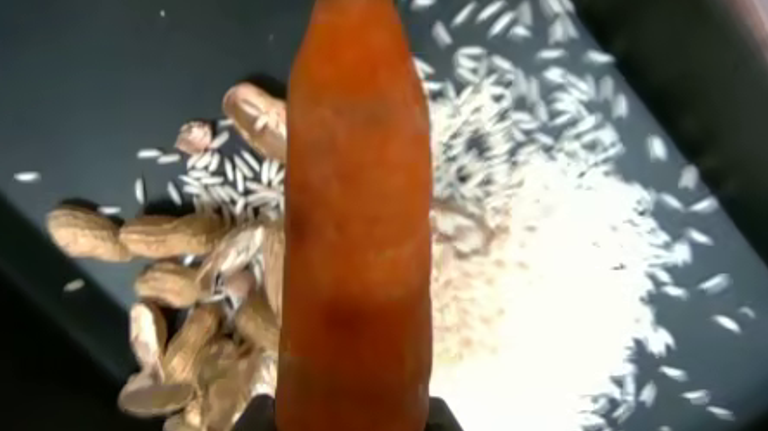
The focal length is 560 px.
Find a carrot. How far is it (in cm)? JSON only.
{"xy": [355, 334], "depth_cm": 7.0}
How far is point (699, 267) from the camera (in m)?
0.15
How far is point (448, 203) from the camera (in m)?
0.15
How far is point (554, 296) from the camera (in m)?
0.16
